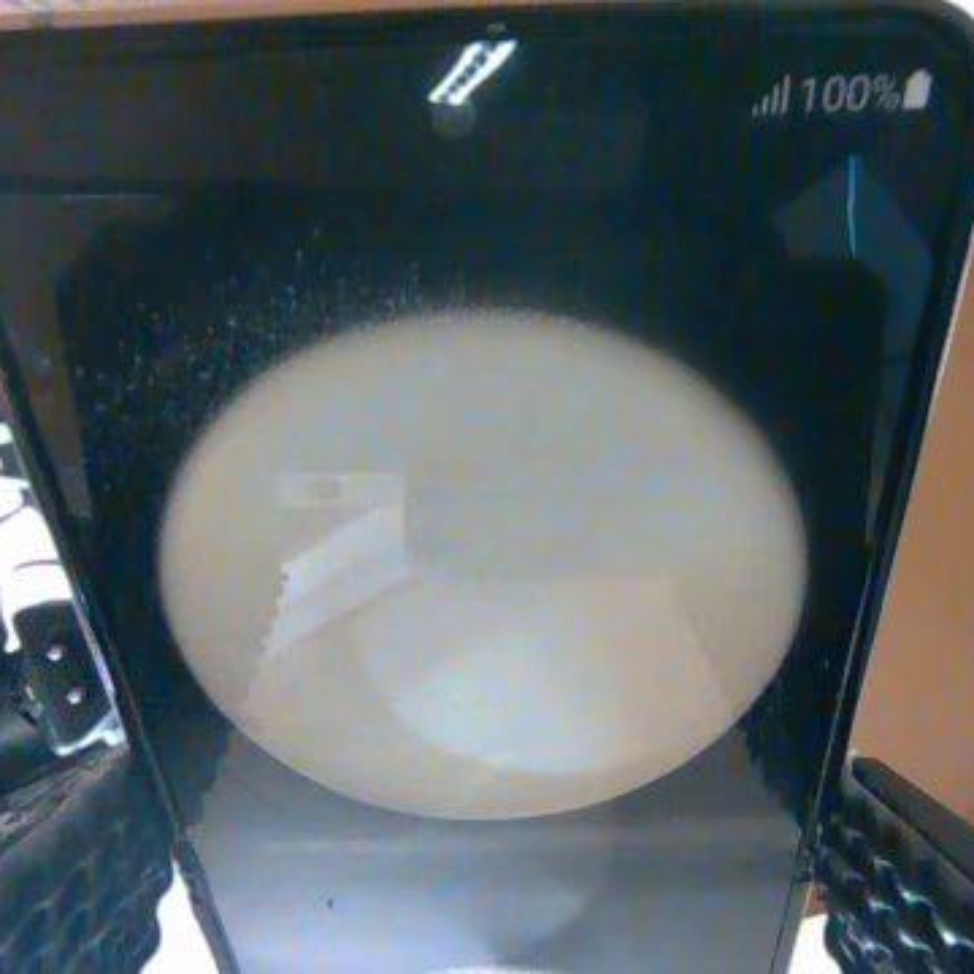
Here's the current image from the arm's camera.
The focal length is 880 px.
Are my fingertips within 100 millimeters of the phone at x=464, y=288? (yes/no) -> yes
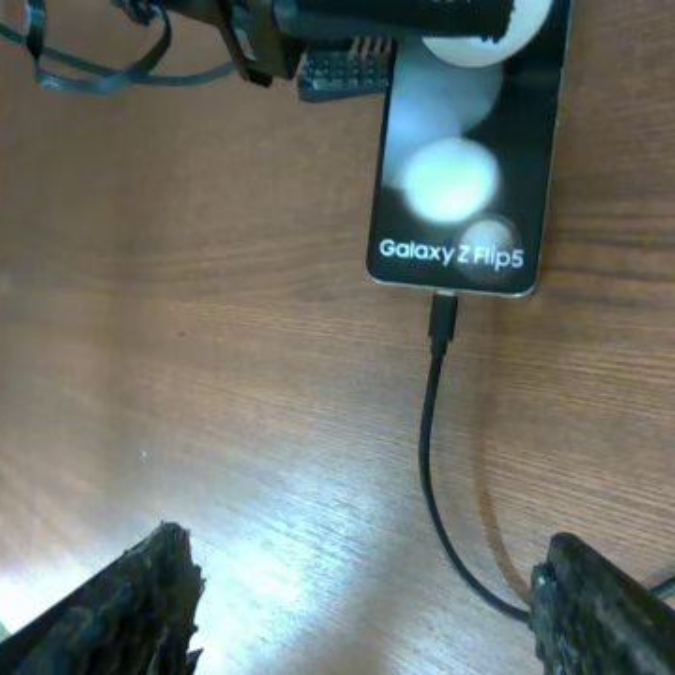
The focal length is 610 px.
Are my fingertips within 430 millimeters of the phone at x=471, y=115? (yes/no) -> yes
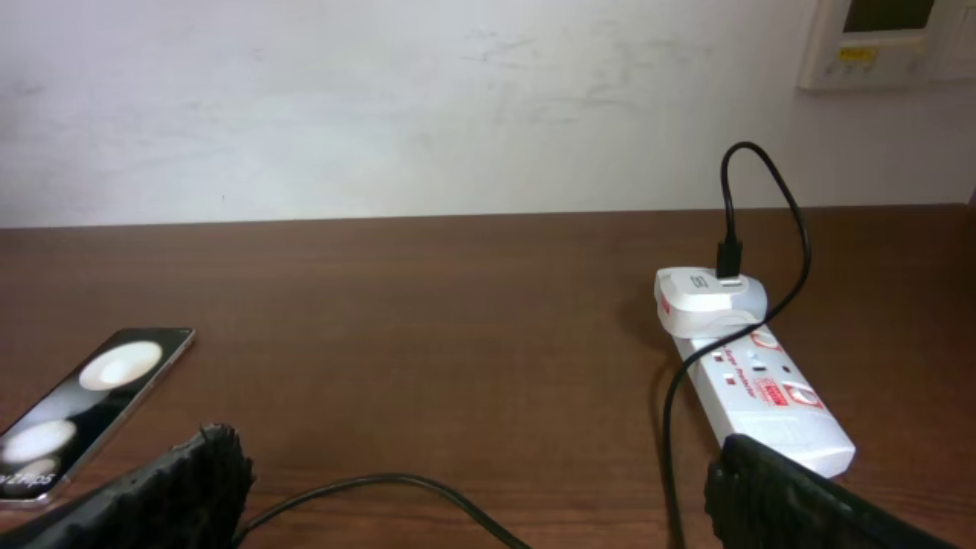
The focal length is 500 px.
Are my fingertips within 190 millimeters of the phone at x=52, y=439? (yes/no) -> no
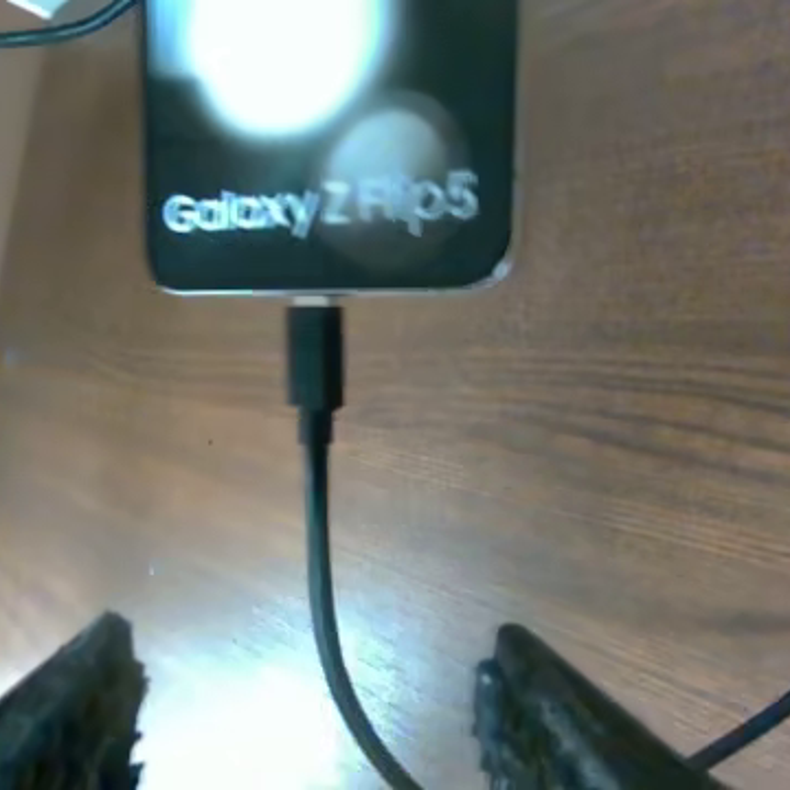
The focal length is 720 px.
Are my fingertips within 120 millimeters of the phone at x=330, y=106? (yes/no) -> yes
